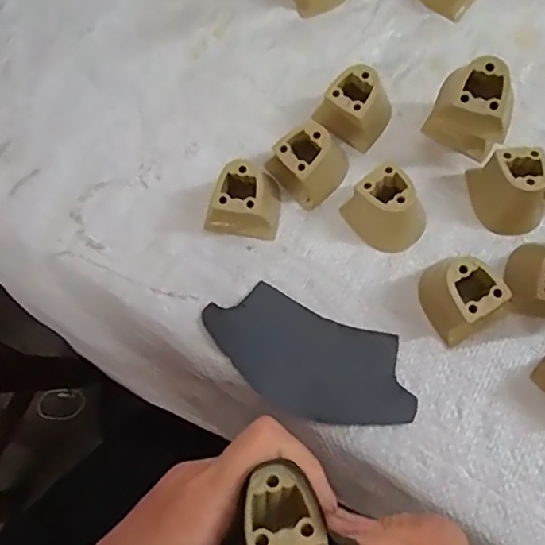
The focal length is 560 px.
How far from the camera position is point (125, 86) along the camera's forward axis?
37.7cm

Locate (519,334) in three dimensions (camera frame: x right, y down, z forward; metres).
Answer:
(0.142, 0.035, 0.321)

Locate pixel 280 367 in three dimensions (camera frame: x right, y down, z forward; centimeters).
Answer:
(0.5, 5.3, 32.4)

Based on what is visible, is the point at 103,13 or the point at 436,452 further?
the point at 103,13

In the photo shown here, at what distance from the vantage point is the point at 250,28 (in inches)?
15.15

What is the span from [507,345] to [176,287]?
194mm

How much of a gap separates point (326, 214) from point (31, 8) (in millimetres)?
267

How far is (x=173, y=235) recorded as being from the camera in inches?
13.74

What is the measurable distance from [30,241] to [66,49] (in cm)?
14.0

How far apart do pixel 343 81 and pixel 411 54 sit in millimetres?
74

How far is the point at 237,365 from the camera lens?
0.325 metres

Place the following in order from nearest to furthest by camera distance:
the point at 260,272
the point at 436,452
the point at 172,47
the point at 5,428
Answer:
the point at 436,452 < the point at 260,272 < the point at 172,47 < the point at 5,428

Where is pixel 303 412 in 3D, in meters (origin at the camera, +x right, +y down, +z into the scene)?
(0.018, 0.076, 0.319)

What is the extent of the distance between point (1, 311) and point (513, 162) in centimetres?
100.2

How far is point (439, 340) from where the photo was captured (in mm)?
322

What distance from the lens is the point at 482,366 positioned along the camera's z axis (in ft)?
1.042

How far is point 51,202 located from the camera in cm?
35.6

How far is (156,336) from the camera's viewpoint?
34.3cm

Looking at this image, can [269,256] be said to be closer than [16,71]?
Yes

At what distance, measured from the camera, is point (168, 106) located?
1.224ft

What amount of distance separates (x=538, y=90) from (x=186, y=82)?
0.781 feet

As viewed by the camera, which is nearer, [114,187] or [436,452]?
[436,452]

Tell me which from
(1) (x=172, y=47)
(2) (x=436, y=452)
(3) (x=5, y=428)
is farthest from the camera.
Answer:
(3) (x=5, y=428)
